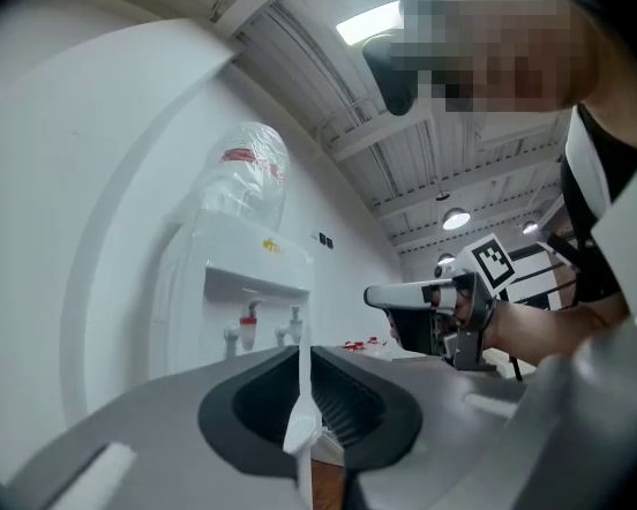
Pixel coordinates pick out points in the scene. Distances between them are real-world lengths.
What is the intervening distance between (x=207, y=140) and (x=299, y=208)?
0.819m

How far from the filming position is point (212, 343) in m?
0.218

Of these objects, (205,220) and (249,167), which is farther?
(249,167)

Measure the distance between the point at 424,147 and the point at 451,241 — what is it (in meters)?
4.113

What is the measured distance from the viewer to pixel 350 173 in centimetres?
297.5

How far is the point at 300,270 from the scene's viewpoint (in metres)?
0.403

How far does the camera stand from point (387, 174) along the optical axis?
3077 millimetres

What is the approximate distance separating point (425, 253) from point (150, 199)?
22.800 ft

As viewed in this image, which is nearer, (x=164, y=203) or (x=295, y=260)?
(x=295, y=260)

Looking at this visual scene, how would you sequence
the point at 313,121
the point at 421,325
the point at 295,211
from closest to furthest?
1. the point at 421,325
2. the point at 295,211
3. the point at 313,121

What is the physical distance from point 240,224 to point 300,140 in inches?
77.98

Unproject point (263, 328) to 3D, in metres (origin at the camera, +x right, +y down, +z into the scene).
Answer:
(-0.106, 0.143, 0.310)

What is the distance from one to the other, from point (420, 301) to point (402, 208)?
160.07 inches

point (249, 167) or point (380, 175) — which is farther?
point (380, 175)

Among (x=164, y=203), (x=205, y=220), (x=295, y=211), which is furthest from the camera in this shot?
(x=295, y=211)

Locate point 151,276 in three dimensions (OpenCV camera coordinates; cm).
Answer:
(-55.8, 6.6, 43.2)

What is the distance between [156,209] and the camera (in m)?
0.491

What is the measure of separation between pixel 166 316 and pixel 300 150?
76.96 inches

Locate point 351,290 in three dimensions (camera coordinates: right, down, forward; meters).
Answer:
(0.353, 0.373, 1.817)

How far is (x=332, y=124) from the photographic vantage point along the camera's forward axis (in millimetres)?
2084

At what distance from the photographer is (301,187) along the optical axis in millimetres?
1515

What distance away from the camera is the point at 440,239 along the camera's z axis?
17.214 ft

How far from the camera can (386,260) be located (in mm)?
3912
